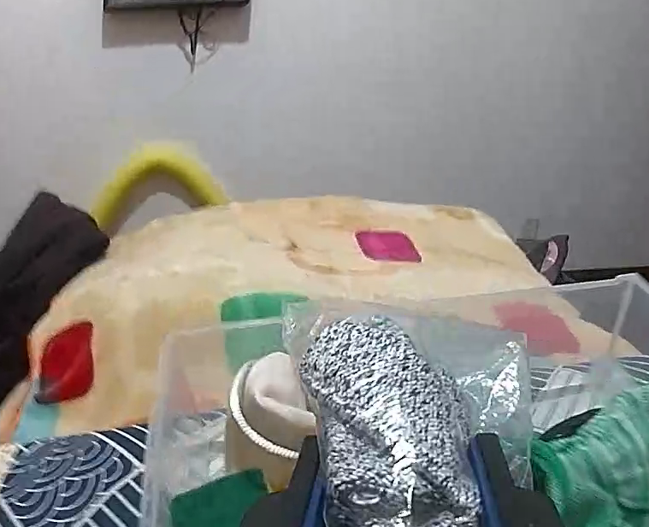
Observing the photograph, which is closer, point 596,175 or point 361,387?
point 361,387

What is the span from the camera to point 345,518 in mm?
93

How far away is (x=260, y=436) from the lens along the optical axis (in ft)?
0.55

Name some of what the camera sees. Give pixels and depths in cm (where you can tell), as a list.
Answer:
- small green cloth [215,506]: 15.8 cm
- bed [318,246]: 74.9 cm
- cream hat [267,404]: 16.6 cm
- bagged glove [395,451]: 9.9 cm
- clear box [626,301]

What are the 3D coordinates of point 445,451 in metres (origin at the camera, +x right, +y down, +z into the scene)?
(0.024, 0.038, 0.099)

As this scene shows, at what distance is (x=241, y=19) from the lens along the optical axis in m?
1.34

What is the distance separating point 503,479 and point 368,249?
26.67 inches

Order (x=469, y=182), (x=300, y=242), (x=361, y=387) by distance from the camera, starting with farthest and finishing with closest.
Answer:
(x=469, y=182) > (x=300, y=242) > (x=361, y=387)

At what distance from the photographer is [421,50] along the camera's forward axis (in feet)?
4.87

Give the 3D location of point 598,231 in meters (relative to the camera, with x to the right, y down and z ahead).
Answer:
(1.098, -0.153, 1.921)

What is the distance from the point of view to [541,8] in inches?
58.83

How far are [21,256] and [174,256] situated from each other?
0.976 ft

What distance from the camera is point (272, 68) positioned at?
142.4cm

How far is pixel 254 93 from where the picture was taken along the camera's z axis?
4.721ft

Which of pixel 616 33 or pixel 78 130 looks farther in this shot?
pixel 616 33

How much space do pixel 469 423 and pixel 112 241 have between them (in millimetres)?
801

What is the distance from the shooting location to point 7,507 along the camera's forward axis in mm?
221

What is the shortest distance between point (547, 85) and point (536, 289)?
1.63 metres
